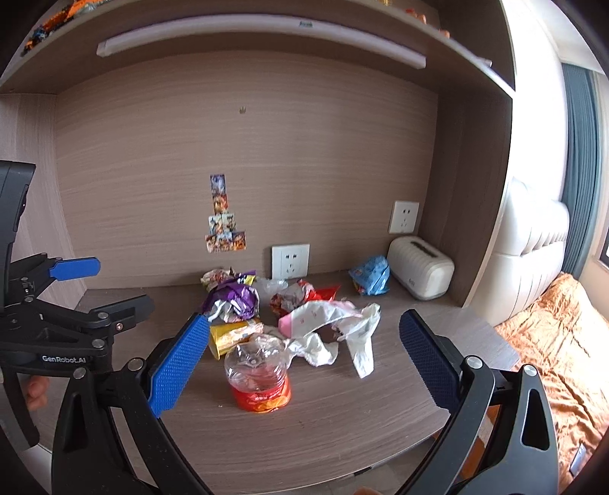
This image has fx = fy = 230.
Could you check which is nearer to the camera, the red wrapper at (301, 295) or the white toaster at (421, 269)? the red wrapper
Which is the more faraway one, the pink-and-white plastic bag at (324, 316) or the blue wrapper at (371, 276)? the blue wrapper
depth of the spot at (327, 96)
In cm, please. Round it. 39 cm
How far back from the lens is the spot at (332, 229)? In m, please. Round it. 0.54 m
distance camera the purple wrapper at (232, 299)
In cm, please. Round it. 34 cm
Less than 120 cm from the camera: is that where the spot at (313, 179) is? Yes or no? yes
